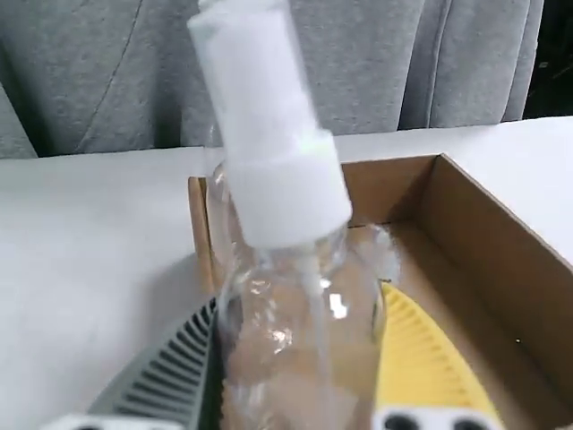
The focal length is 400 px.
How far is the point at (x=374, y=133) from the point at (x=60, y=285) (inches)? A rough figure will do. Approx. 11 in
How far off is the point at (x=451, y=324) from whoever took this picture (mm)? Approx. 219 mm
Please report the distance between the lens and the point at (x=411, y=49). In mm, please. Approx. 319 mm
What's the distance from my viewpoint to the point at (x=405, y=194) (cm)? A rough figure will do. Approx. 26 cm
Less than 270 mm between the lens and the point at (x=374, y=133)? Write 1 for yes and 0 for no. 0
